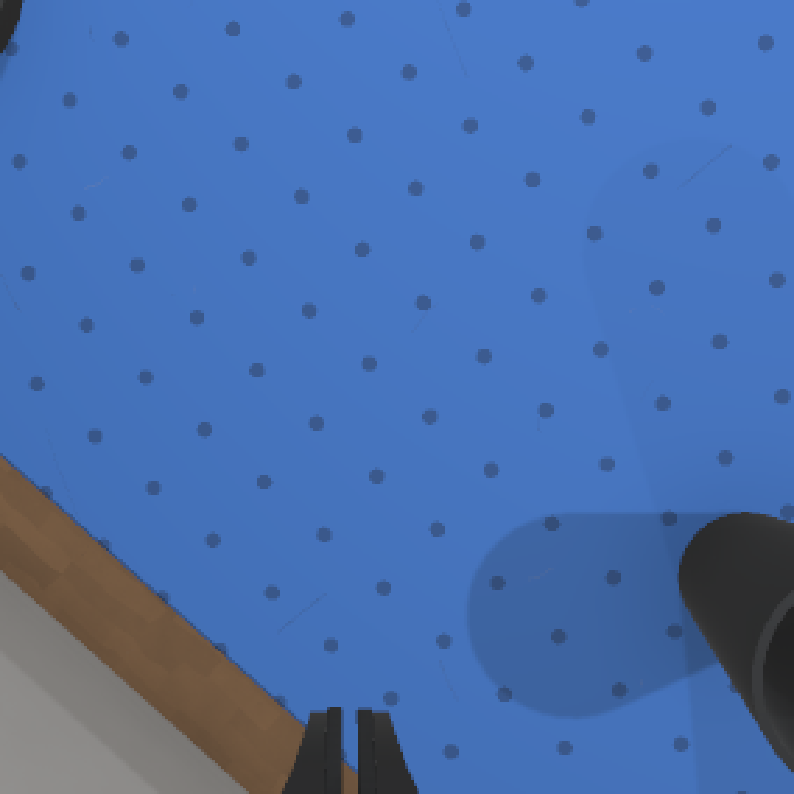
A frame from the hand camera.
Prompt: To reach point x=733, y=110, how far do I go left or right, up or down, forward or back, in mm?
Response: right: 146 mm / up: 131 mm / forward: 216 mm

